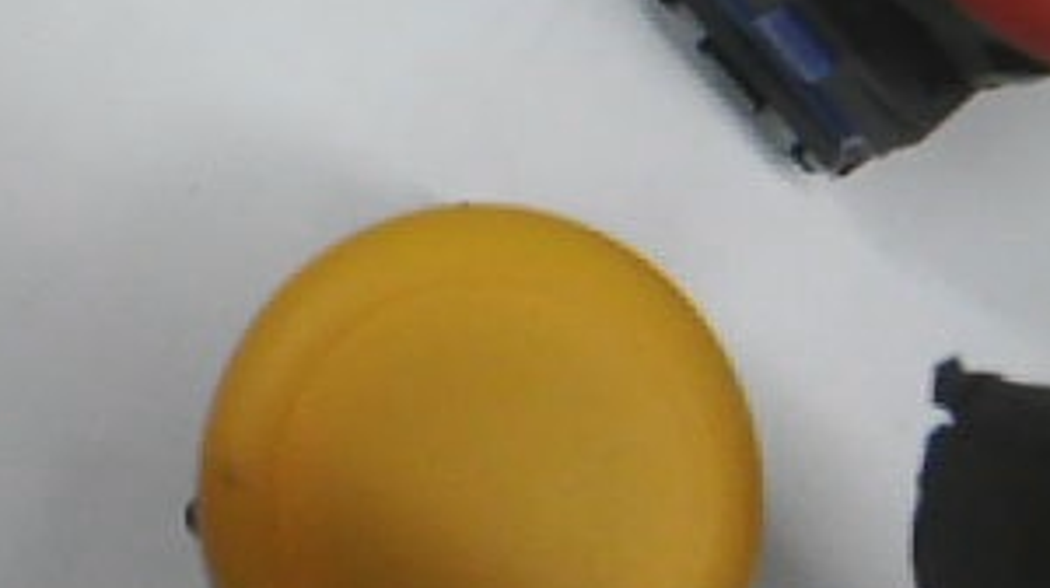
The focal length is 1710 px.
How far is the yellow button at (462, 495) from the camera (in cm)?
11.6
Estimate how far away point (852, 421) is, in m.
0.195
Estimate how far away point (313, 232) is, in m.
0.194
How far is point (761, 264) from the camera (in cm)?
19.7
